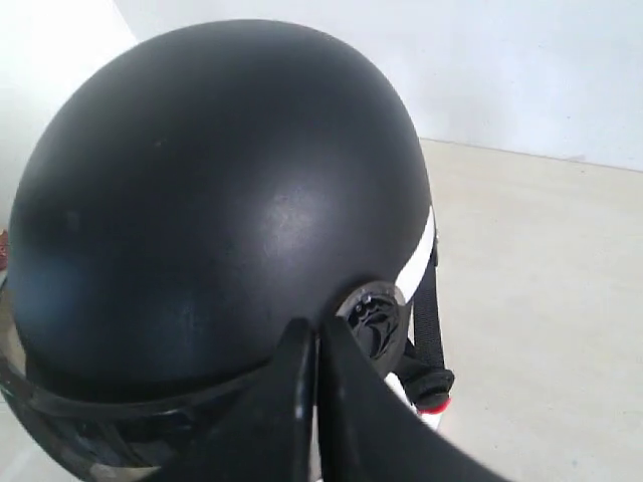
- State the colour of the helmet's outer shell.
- The helmet's outer shell is black.
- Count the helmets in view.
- There is one helmet in view.
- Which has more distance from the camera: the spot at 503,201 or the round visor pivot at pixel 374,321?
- the spot at 503,201
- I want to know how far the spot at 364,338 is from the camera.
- 0.217m
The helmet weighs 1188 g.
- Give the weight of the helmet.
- 1188 g
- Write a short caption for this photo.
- Helmet resting on a pale surface
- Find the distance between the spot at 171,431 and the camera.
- 0.191m
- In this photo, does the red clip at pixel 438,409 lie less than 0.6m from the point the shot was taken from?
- yep
